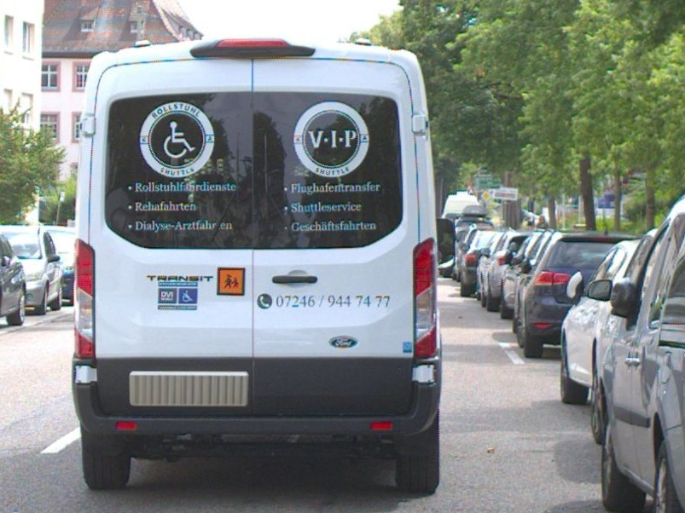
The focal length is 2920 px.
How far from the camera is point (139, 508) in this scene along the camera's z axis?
15.4 m

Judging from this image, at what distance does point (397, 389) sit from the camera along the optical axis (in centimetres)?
1494

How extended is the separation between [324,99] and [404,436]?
176cm

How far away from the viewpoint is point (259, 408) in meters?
15.0

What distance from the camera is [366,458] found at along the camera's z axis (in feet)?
52.5

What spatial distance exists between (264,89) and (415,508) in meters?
2.38

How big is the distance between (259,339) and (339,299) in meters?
0.46

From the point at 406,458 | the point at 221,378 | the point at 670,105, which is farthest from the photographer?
the point at 670,105

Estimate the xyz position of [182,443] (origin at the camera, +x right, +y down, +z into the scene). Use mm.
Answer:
(-825, 956, 14987)

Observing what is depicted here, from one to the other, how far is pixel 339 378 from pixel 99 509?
1.52 metres

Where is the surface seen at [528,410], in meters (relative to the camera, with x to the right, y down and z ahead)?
(1.51, 1.24, 23.87)

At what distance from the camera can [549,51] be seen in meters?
78.5

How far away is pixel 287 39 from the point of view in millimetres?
14989

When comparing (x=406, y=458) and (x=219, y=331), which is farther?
(x=406, y=458)

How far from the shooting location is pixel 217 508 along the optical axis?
606 inches

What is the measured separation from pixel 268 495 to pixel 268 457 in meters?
0.21

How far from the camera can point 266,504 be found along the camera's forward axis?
15.4m

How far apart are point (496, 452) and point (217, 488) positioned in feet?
11.0

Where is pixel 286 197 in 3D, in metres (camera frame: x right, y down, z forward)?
(-0.29, -0.30, 14.92)

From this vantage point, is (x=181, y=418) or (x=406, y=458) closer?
(x=181, y=418)

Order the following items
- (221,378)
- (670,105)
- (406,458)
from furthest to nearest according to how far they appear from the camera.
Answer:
(670,105) → (406,458) → (221,378)

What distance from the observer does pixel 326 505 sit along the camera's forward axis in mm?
15590
